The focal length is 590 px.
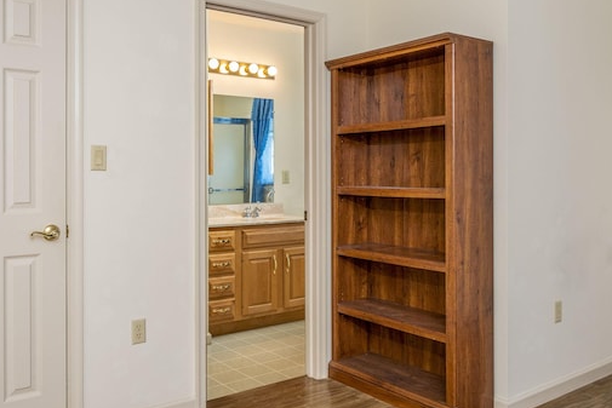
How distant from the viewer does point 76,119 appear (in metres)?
2.54

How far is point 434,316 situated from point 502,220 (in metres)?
0.63

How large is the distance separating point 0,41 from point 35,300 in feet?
3.53

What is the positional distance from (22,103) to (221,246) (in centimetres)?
217

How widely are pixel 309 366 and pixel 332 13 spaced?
2061mm

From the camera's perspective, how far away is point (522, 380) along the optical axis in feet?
9.78

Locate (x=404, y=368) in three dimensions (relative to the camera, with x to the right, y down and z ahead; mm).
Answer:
(540, 905, 3295)

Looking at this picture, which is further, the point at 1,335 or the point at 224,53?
the point at 224,53

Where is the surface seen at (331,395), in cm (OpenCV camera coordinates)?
(14, 102, 321)

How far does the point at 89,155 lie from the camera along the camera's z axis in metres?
2.59

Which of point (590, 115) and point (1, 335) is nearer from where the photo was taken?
point (1, 335)

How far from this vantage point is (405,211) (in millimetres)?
3335

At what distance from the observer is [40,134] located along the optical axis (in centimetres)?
249

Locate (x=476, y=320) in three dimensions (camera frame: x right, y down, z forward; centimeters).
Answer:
(81, 55, 284)

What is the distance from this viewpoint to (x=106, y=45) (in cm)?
261

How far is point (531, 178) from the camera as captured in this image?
2985 mm

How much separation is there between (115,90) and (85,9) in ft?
1.20

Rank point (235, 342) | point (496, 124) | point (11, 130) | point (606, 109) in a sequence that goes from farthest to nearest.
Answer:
point (235, 342) → point (606, 109) → point (496, 124) → point (11, 130)

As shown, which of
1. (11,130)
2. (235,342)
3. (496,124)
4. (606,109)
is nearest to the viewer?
(11,130)

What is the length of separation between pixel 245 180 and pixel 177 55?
2319mm

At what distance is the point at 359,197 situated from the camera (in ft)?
11.5

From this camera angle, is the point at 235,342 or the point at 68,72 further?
the point at 235,342

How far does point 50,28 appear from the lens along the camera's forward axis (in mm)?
2481
